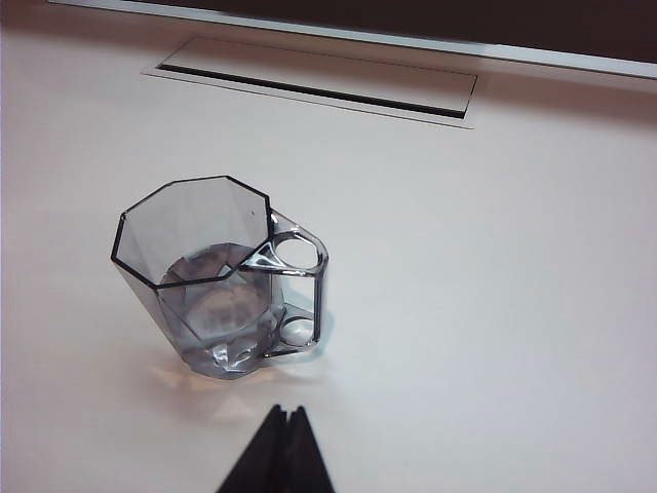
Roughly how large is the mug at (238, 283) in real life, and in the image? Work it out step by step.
True size ≈ 12.0 cm
Edge pixels: (168, 184), (288, 352)
Size in the image = sqrt((288 - 168)^2 + (352 - 184)^2) = 206 px
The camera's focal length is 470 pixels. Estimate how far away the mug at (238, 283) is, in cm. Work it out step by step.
Depth = focal length * true size / size in the image = 470 * 12.0 / 206 = 27.4 cm
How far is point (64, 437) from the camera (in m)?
0.27
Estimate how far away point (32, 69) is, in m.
0.58
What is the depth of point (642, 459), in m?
0.25
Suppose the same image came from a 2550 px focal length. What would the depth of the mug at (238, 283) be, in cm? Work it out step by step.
Depth = focal length * true size / size in the image = 2550 * 12.0 / 206 = 148.5 cm
